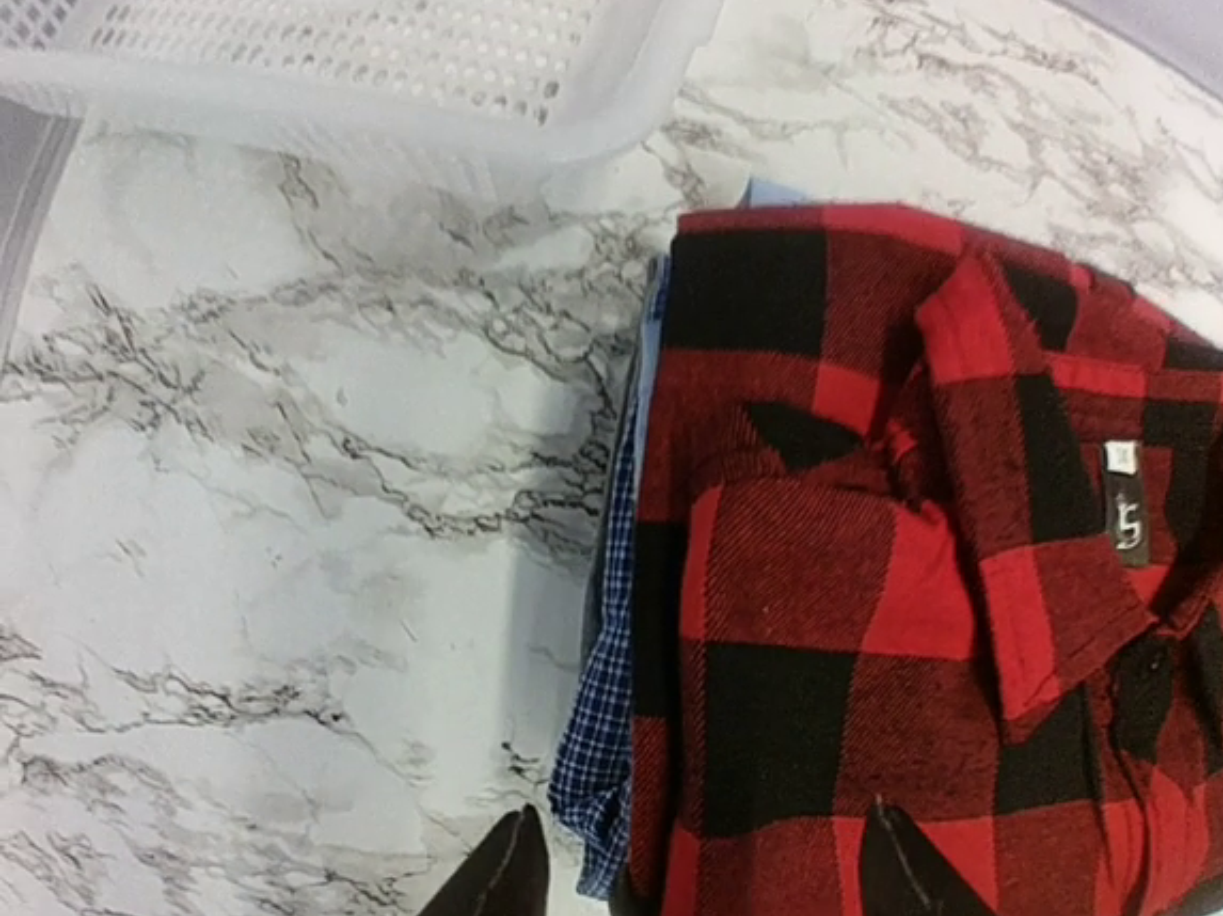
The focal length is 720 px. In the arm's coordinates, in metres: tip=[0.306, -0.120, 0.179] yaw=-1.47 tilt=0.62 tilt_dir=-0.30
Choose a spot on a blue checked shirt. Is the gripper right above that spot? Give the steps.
Blue checked shirt: pixel (590, 778)
Spot straight below the gripper: (645, 766)
Error right in the image: about -0.004 m
Error up in the image: about -0.023 m
Image right, in the arm's axes = (cos(yaw), sin(yaw)) = (cos(-1.47), sin(-1.47)) = (0.101, -0.995)
Image up, in the arm's axes = (-sin(yaw), cos(yaw)) = (0.995, 0.101)
Move = error right * image right + error up * image up = -0.004 * (0.101, -0.995) + (-0.023) * (0.995, 0.101) = (-0.023, 0.002) m
New position = tip + move = (0.306, -0.120) + (-0.023, 0.002) = (0.283, -0.118) m
Distance to move = sqrt((-0.023)^2 + 0.002^2) = 0.023 m
Lined up (within 0.02 m)? 0.023 >= 0.02, so no
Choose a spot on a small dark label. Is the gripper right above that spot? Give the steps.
Small dark label: pixel (1125, 509)
Spot straight below the gripper: (645, 766)
Error right in the image: about 0.140 m
Error up in the image: about 0.051 m
Image right, in the arm's axes = (cos(yaw), sin(yaw)) = (cos(-1.47), sin(-1.47)) = (0.101, -0.995)
Image up, in the arm's axes = (-sin(yaw), cos(yaw)) = (0.995, 0.101)
Move = error right * image right + error up * image up = 0.140 * (0.101, -0.995) + 0.051 * (0.995, 0.101) = (0.065, -0.134) m
New position = tip + move = (0.306, -0.120) + (0.065, -0.134) = (0.371, -0.254) m
Distance to move = sqrt(0.065^2 + (-0.134)^2) = 0.149 m
Lined up (within 0.02 m)? 0.149 >= 0.02, so no
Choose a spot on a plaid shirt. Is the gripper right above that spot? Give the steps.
Plaid shirt: pixel (997, 739)
Spot straight below the gripper: (645, 766)
Error right in the image: about 0.078 m
Error up in the image: about -0.002 m
Image right, in the arm's axes = (cos(yaw), sin(yaw)) = (cos(-1.47), sin(-1.47)) = (0.101, -0.995)
Image up, in the arm's axes = (-sin(yaw), cos(yaw)) = (0.995, 0.101)
Move = error right * image right + error up * image up = 0.078 * (0.101, -0.995) + (-0.002) * (0.995, 0.101) = (0.006, -0.078) m
New position = tip + move = (0.306, -0.120) + (0.006, -0.078) = (0.312, -0.198) m
Distance to move = sqrt(0.006^2 + (-0.078)^2) = 0.078 m
Lined up (within 0.02 m)? 0.078 >= 0.02, so no
